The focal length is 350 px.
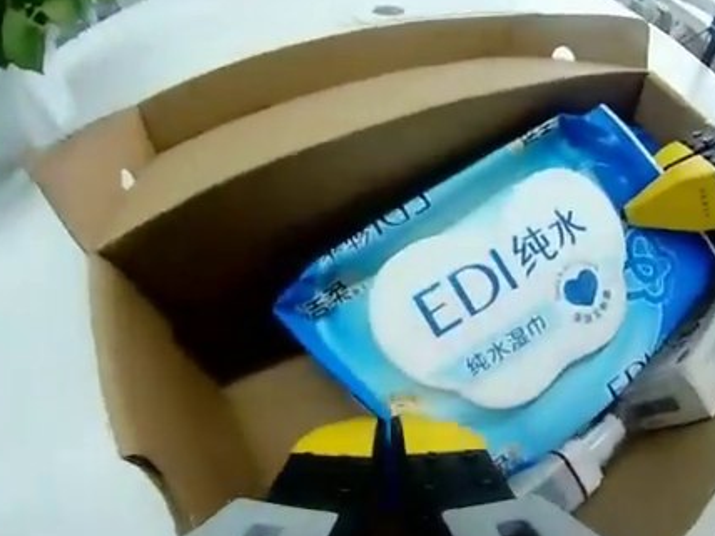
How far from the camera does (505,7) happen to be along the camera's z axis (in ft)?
1.21

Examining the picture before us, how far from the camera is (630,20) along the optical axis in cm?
13.5

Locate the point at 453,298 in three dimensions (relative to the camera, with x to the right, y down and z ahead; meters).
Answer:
(0.034, 0.011, 0.122)

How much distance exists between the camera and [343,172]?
11.4 cm

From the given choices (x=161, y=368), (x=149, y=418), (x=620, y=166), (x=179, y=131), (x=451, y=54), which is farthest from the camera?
(x=451, y=54)

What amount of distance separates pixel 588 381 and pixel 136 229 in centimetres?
16.4

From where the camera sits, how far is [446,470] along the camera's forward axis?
0.07m

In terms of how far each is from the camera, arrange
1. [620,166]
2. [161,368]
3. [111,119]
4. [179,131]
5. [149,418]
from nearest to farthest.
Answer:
[149,418] < [161,368] < [620,166] < [111,119] < [179,131]

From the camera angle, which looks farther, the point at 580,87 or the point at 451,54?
the point at 451,54

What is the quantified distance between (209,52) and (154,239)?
0.34 metres

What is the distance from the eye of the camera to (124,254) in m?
0.09

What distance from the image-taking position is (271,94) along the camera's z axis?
0.713 feet

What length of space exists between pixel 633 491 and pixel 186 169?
0.822 feet

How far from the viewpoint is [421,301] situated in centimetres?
12.4

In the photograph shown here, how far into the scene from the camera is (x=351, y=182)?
0.391 ft

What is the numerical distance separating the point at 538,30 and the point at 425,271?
9.34 inches

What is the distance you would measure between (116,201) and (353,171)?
10.0 centimetres

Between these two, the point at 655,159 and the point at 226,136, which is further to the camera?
the point at 226,136

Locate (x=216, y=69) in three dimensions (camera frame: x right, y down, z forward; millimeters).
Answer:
(-97, -130, 195)

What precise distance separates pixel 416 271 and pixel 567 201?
6.8 centimetres

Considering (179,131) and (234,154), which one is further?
(179,131)

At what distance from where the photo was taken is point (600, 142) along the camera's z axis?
12.3cm

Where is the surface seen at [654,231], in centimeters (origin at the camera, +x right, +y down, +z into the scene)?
(12.6, -1.5, 11.1)
